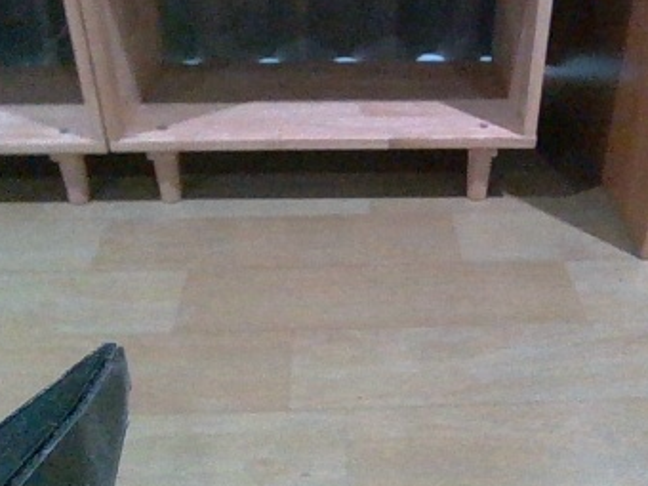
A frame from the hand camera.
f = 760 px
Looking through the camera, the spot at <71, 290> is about 1.001m away.
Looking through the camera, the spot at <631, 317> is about 0.915m away.
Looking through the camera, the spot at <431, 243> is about 1.062m away.
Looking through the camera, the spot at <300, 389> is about 0.843m away.
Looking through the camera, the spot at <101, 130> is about 1.073m away.
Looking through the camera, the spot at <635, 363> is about 0.851m away.
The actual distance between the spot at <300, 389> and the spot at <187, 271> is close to 0.271m.
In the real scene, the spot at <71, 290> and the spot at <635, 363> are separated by 0.700m, point to point.
